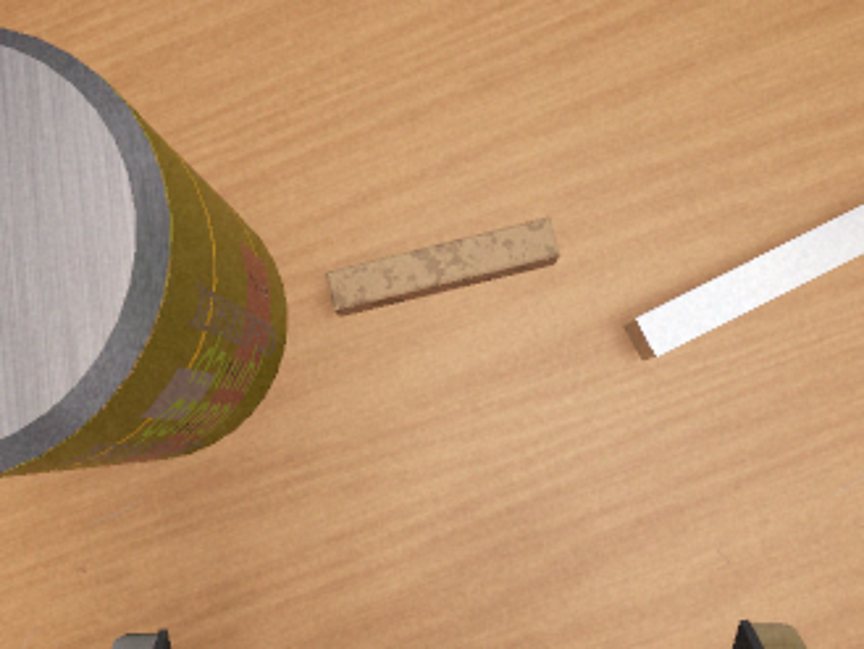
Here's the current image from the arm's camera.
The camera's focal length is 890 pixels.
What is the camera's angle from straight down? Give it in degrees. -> 7
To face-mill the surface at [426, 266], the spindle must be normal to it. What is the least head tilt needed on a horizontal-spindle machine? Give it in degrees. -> 90
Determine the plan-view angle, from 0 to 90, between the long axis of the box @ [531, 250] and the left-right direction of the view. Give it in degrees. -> 14
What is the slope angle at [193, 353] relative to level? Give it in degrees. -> 90
